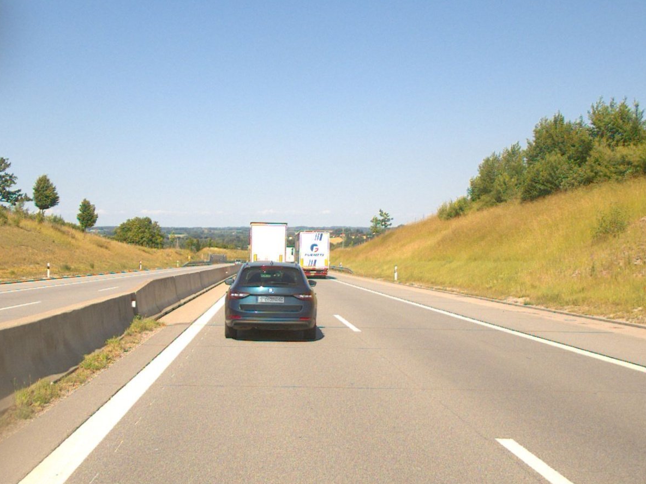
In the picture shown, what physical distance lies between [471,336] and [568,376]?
634 centimetres

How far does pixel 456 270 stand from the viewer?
190 ft

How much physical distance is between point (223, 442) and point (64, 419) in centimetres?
188

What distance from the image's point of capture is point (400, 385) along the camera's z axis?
430 inches

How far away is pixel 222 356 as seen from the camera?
13908mm

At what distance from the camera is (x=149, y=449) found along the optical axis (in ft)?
22.8

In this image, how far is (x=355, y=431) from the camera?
7856 millimetres

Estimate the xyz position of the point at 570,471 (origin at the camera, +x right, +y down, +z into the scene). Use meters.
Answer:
(1.82, 1.62, 6.56)

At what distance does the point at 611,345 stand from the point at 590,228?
987 inches

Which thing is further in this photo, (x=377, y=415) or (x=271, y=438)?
(x=377, y=415)

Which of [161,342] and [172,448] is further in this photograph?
[161,342]

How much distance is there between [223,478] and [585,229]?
39541mm

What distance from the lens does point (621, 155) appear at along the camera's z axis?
54.0m

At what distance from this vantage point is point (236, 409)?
29.1ft

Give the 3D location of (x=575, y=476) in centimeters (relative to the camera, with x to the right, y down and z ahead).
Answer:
(183, 162, 644)

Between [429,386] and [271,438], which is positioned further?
[429,386]

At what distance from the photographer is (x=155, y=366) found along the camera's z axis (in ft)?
40.7

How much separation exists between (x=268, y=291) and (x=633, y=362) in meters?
6.02

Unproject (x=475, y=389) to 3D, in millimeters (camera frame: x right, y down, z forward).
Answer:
(1835, 1701, 10679)

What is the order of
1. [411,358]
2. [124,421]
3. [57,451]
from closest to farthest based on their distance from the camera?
[57,451]
[124,421]
[411,358]

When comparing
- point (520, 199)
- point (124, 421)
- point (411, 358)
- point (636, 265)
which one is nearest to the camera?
point (124, 421)

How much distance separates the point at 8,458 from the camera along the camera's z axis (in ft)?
21.5

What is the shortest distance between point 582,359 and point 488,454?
7967 mm
